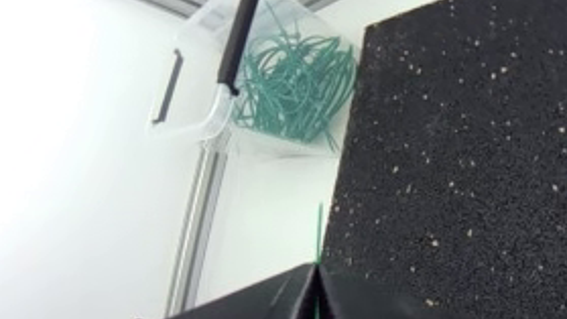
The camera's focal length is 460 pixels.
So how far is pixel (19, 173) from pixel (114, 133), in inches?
7.2 inches
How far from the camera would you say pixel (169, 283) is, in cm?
80.0 centimetres
